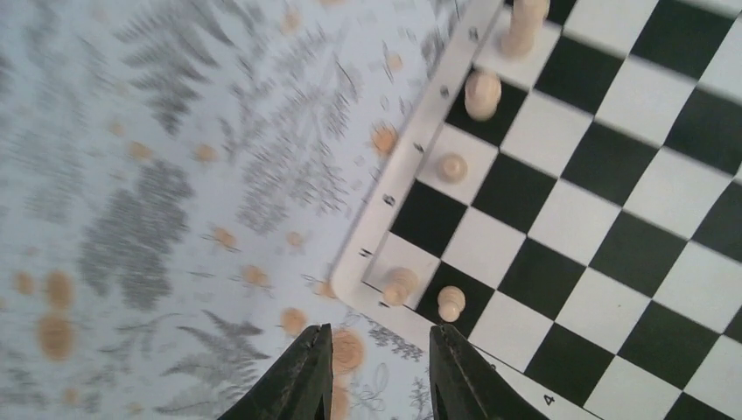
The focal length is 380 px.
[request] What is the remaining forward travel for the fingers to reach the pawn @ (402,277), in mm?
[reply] 120 mm.
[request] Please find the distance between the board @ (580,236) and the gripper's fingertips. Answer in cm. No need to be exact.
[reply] 17 cm.
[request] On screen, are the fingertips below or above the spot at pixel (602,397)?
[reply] Above.
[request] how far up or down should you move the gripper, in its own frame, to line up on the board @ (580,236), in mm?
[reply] Down 33 mm.
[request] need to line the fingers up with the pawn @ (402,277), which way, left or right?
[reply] Right.
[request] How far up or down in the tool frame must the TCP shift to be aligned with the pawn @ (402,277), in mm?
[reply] Down 64 mm.
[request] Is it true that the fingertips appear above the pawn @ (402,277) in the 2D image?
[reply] No.
